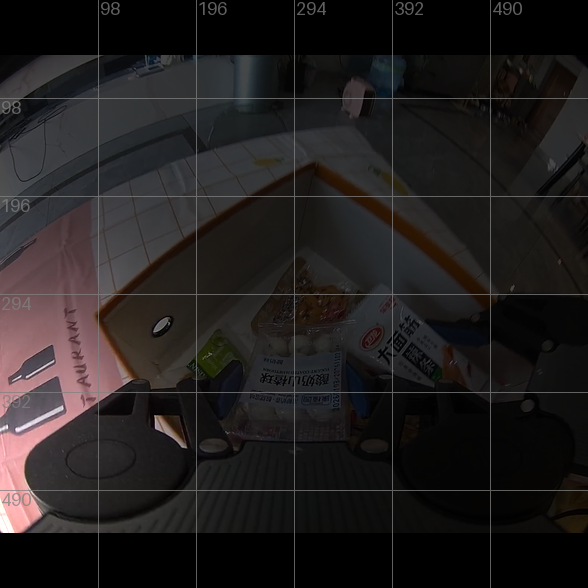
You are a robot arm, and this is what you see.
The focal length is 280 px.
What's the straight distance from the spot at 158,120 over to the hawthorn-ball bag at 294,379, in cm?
around 161.2 cm

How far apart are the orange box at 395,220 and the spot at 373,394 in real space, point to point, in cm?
around 15.4 cm

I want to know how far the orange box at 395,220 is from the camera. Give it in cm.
around 20.6 cm

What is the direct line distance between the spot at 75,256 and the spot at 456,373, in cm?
around 43.3 cm

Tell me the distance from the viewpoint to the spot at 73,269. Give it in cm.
around 25.9 cm

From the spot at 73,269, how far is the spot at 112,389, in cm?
around 16.7 cm

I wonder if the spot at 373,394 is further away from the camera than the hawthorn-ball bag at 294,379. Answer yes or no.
no

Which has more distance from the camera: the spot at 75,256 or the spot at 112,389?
the spot at 75,256

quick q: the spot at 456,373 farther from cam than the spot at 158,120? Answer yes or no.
no

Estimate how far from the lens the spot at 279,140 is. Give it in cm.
around 41.3 cm

